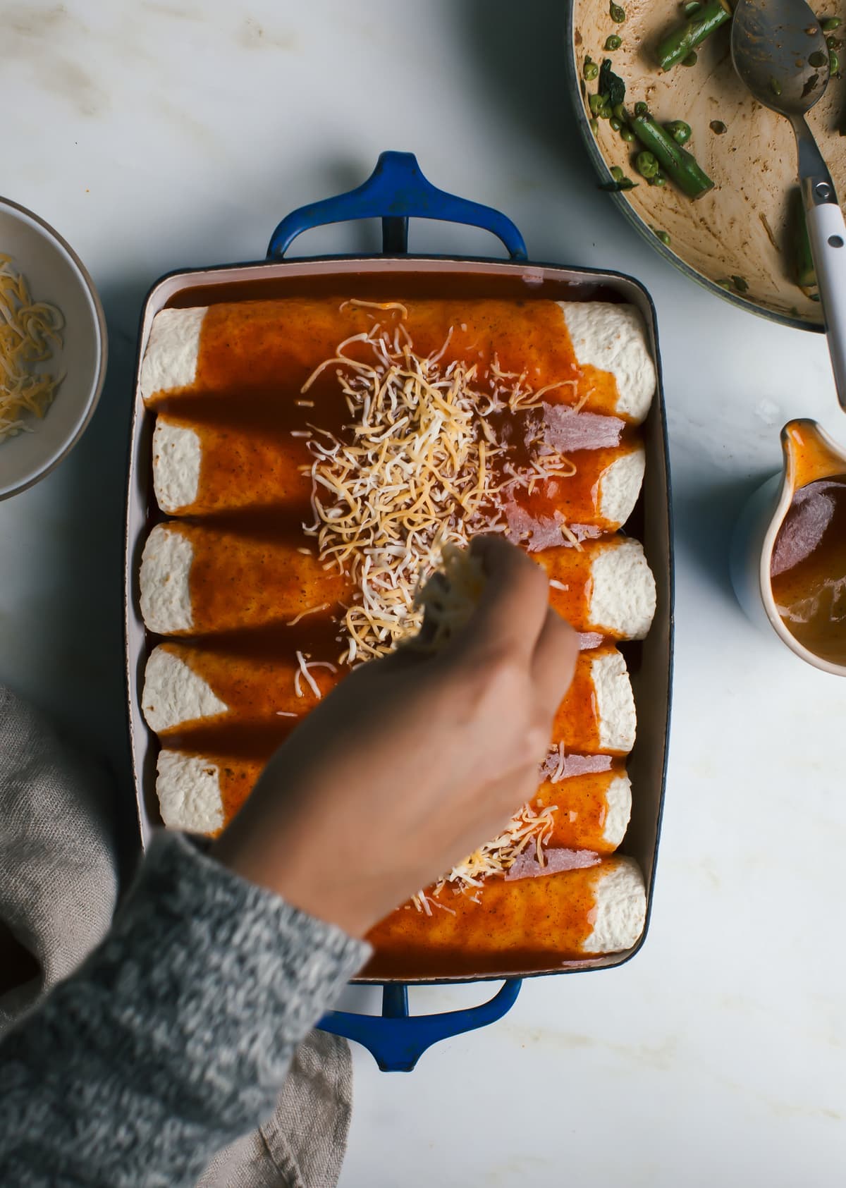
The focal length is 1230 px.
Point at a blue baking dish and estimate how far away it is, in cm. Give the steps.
Position in the image: (653, 516)
Opposite edges: (381, 159), (495, 1014)
Size in the image = √((495 − 381)² + (1014 − 159)²) = 863 px
Real size ≈ 37.9 cm
Depth = focal length × real size ÷ size in the image = 1230 × 37.9 ÷ 863 = 54.0 cm
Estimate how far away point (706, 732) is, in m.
0.59
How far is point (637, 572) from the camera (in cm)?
53.8
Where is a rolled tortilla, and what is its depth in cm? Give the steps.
Position in the image: (447, 331)
Opposite edges: (147, 345), (646, 348)
Size in the image = √((646 − 147)² + (348 − 345)²) = 499 px
Real size ≈ 21.2 cm
Depth = focal length × real size ÷ size in the image = 1230 × 21.2 ÷ 499 = 52.3 cm
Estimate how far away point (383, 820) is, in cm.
32.9
